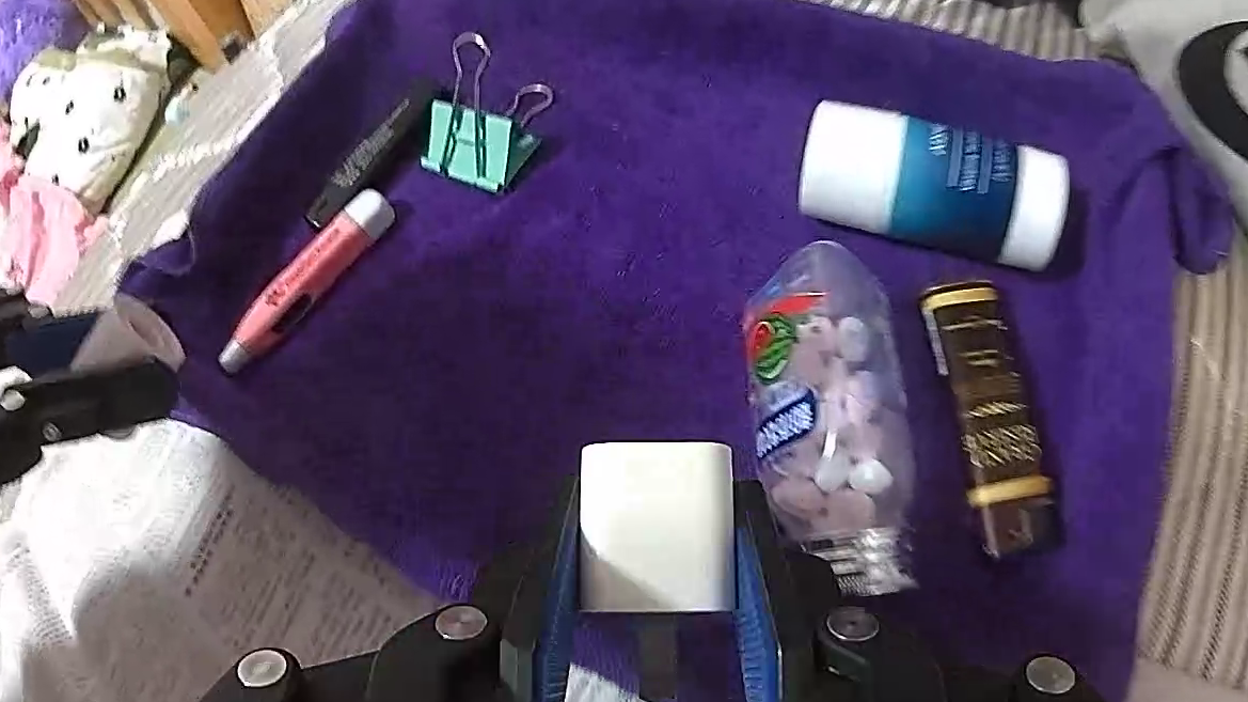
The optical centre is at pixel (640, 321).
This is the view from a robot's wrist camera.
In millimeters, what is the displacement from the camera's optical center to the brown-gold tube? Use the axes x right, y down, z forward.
(86, 22, 152)
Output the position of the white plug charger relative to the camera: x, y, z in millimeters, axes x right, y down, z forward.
(0, 31, 103)
